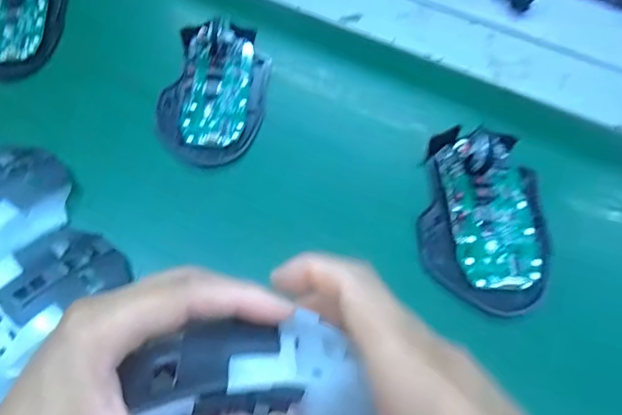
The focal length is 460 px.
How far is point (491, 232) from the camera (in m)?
0.269
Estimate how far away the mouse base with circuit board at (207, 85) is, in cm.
32.8
